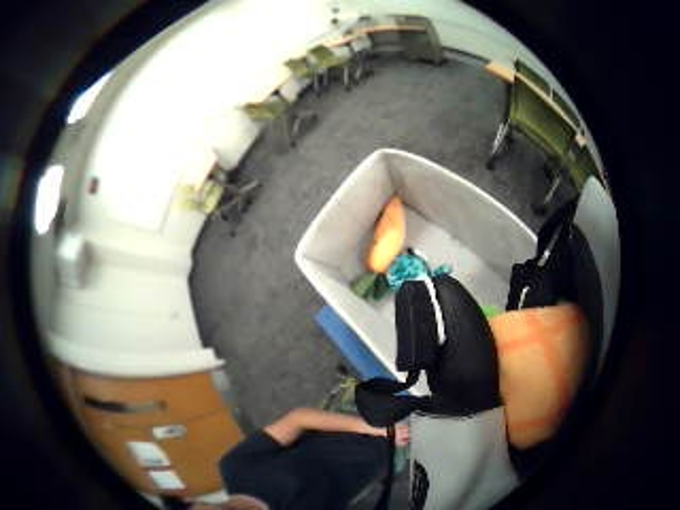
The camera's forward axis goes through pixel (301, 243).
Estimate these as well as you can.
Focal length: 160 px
please estimate depth for the surface at <253, 219>
[m]
Answer:
Its depth is about 1.85 m.
please estimate depth for the surface at <283, 298>
[m]
Answer:
Its depth is about 1.38 m.
please estimate depth for the surface at <258, 224>
[m]
Answer:
Its depth is about 1.79 m.
please estimate depth for the surface at <270, 156>
[m]
Answer:
Its depth is about 2.00 m.
please estimate depth for the surface at <341, 217>
[m]
Answer:
Its depth is about 0.29 m.
please estimate depth for the surface at <222, 332>
[m]
Answer:
Its depth is about 1.78 m.
What is the distance between the camera and the surface at <264, 209>, in m?
Answer:
That's 1.79 m.
